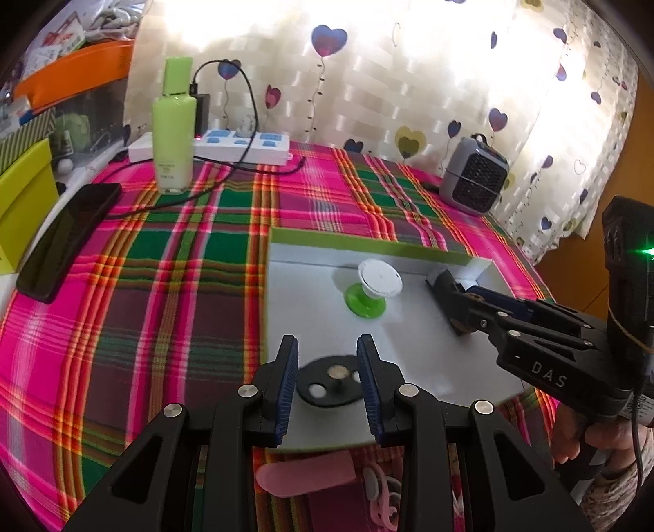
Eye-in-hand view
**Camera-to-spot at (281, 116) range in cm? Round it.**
About 40 centimeters

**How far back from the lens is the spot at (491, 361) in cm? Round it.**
About 19 centimeters

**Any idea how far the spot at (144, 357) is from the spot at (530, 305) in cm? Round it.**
About 27 centimeters

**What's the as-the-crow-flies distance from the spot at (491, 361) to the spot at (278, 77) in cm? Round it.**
About 52 centimeters

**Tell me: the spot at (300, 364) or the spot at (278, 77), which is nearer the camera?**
The spot at (300, 364)

